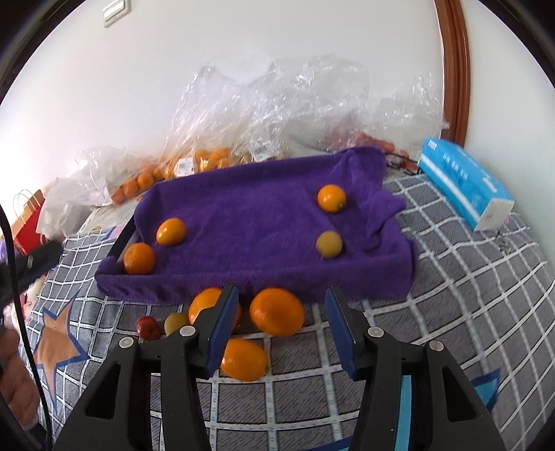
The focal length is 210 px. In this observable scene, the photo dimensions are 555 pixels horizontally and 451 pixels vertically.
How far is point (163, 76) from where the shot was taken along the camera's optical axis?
0.318 meters

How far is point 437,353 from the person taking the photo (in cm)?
5.3

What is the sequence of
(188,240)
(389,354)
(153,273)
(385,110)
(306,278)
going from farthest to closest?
(385,110) → (188,240) → (153,273) → (306,278) → (389,354)

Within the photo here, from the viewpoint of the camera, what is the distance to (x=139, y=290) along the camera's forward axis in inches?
6.83

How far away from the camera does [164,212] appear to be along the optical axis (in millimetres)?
300

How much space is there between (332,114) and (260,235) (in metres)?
0.213

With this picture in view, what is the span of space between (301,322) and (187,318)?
9.3 cm

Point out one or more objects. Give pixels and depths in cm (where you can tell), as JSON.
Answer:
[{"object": "purple towel-lined tray", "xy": [257, 222], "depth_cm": 25.3}, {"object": "small red fruit", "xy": [148, 327], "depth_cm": 15.2}, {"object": "grey checked blanket", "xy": [468, 295]}, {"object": "oval orange fruit", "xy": [171, 231], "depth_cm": 22.9}, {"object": "pale yellow fruit", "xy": [329, 244], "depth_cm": 19.2}, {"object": "small yellow fruit", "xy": [175, 323]}]

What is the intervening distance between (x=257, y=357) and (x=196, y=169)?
0.338 meters

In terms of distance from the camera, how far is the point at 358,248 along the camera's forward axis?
0.646ft

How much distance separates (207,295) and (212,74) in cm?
34.8

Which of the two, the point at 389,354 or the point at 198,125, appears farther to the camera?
the point at 198,125

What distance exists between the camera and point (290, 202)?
0.890 ft

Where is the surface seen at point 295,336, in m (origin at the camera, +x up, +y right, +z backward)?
(-0.078, 0.010, -0.154)

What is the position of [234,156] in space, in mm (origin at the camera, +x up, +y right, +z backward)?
(133, -79, -333)

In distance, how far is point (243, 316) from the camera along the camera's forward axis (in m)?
0.171

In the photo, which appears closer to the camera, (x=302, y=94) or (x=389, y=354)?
(x=389, y=354)

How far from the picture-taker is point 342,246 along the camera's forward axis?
20.0 centimetres
